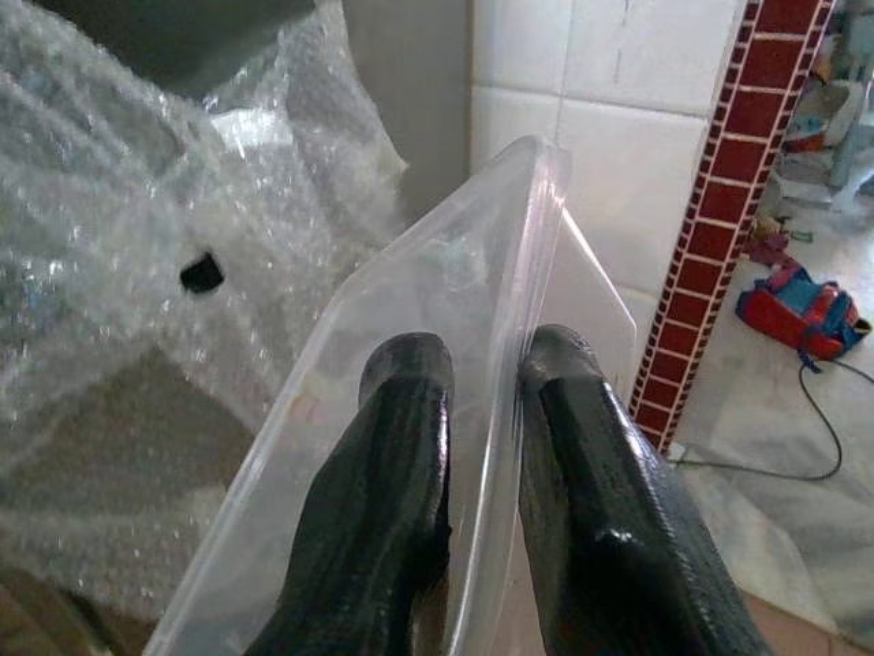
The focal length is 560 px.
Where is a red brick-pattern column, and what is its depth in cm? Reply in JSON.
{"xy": [781, 30], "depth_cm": 49.7}
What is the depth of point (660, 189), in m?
0.630
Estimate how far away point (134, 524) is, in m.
0.320
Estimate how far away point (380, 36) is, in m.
0.458
